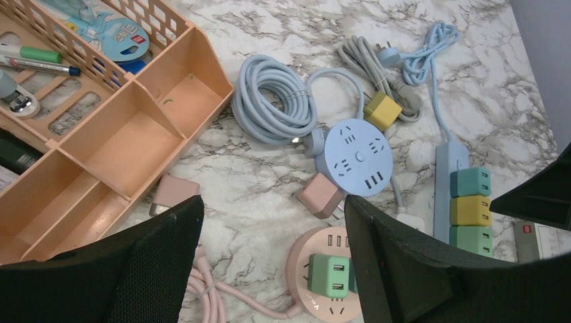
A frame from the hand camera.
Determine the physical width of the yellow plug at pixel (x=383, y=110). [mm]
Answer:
45
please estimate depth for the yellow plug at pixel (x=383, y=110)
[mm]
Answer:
421
